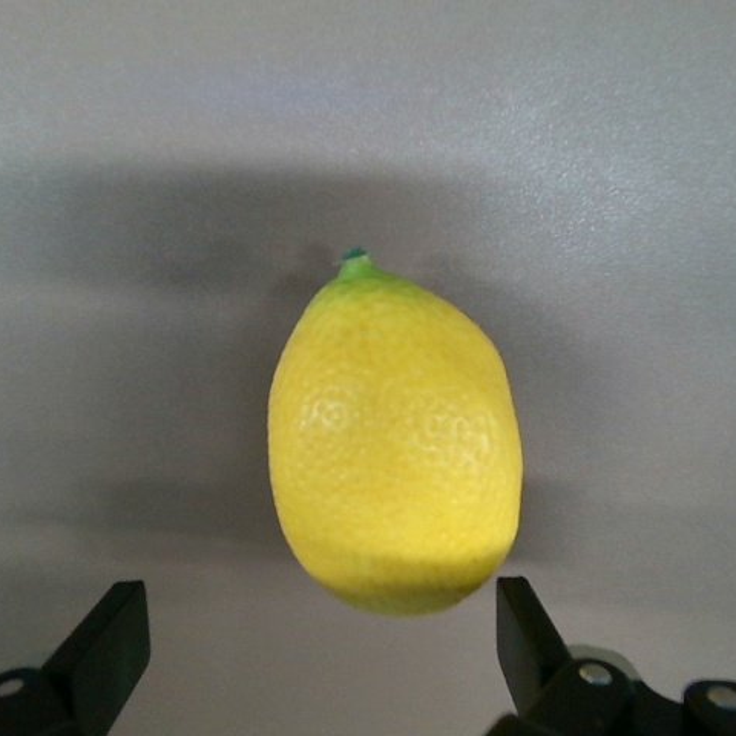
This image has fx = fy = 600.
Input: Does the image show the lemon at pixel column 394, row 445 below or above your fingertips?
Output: above
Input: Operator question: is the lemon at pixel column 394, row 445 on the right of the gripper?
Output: yes
